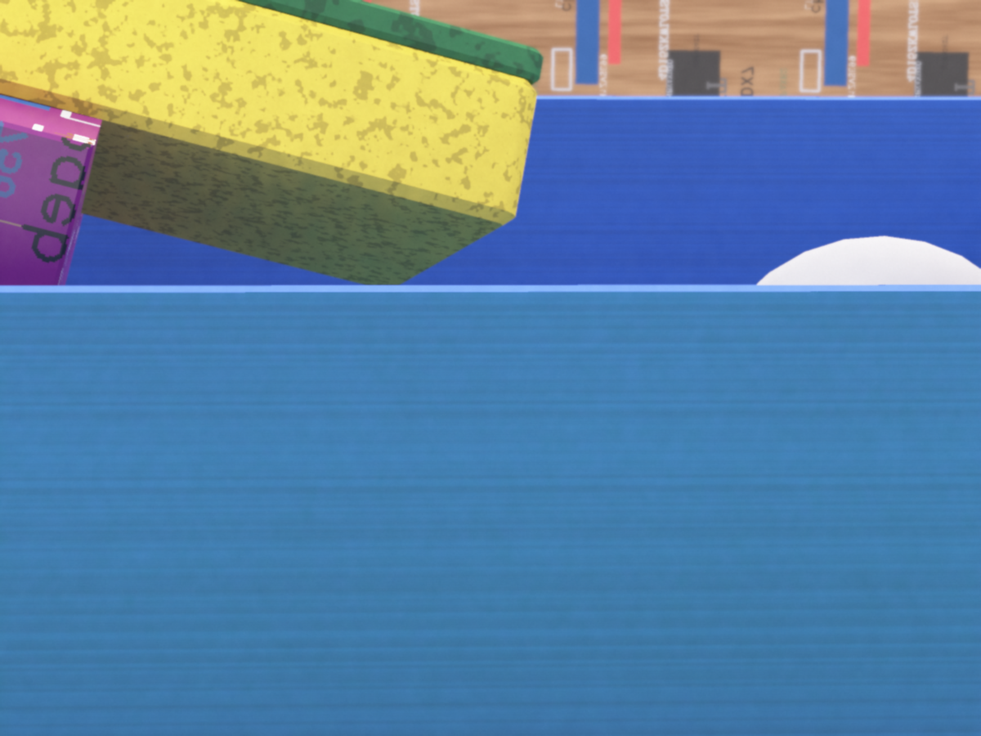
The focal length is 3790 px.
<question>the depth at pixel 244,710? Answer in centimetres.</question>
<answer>59.1 cm</answer>
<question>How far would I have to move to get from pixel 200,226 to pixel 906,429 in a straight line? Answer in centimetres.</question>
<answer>18.5 cm</answer>
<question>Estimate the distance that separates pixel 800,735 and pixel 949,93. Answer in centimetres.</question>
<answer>377.0 cm</answer>
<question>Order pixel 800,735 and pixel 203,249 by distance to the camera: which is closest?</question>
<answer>Pixel 800,735</answer>
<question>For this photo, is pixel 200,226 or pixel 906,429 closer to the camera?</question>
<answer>Pixel 906,429</answer>
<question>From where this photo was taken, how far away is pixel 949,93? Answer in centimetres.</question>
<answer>431.9 cm</answer>
